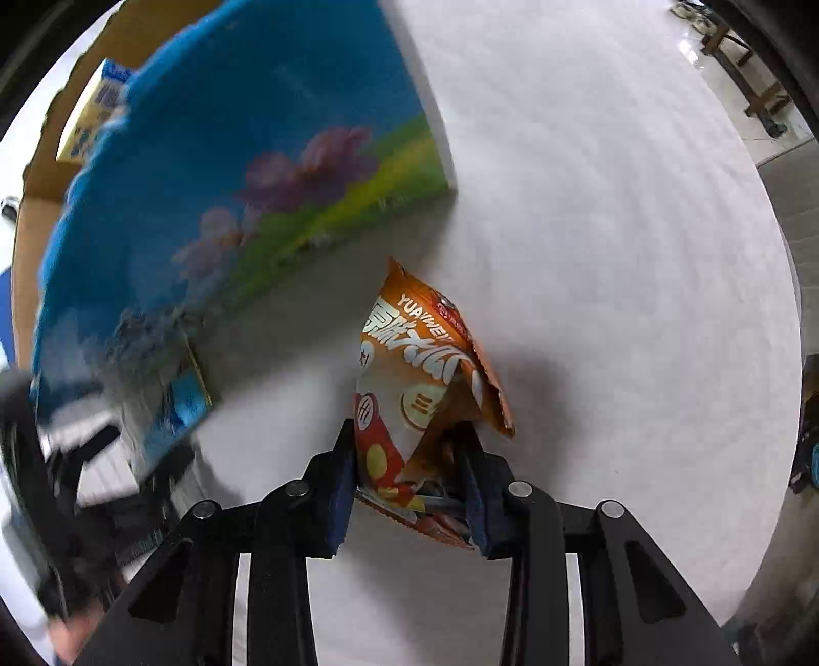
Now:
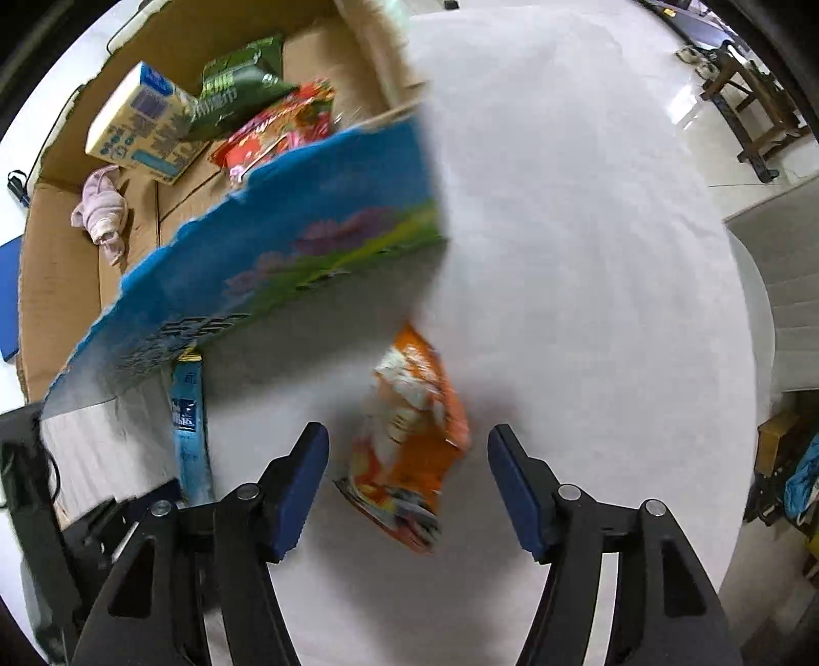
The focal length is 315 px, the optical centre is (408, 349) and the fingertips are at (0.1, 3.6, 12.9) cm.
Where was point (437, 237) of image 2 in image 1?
[442, 187]
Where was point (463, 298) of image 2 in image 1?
[480, 258]
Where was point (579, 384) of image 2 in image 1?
[628, 351]
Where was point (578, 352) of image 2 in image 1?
[624, 314]
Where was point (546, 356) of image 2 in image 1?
[589, 320]
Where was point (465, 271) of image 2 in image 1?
[480, 226]
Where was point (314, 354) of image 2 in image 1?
[312, 336]
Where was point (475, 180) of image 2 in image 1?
[485, 120]
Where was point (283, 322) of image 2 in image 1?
[272, 307]
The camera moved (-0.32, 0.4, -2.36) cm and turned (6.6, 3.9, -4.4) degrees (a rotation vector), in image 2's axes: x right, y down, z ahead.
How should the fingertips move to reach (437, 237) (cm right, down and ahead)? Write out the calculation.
Match in image 1: (442, 187)
Lens distortion: too large to triangulate
Depth ~ 13.5 cm
Right of the camera ~ 1.3 cm
Down from the camera ~ -5.0 cm
Offset = (right, down, depth) - fingertips = (1.3, -5.0, 13.5) - (0.1, 3.6, 12.9) = (1.2, -8.6, 0.6) cm
Would closing now pinch that exact spot? no
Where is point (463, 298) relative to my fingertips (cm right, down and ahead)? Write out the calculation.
Match in image 1: (480, 258)
Lens distortion: small
Corrected for the turn = (480, 258) rotated by (-6.6, -3.9, 4.4) degrees = (461, 302)
Parallax in y = 302 - 298 = 4 px, too small to triangulate
Depth ~ 14.2 cm
Right of the camera = (x - centre x) * depth / focal length = (463 - 408) * 14.2 / 315 = 2.5 cm
Down from the camera = (y - centre y) * depth / focal length = (298 - 349) * 14.2 / 315 = -2.3 cm
Offset = (right, down, depth) - fingertips = (2.5, -2.3, 14.2) - (0.1, 3.6, 12.9) = (2.4, -5.9, 1.3) cm
Would closing now pinch that exact spot? no
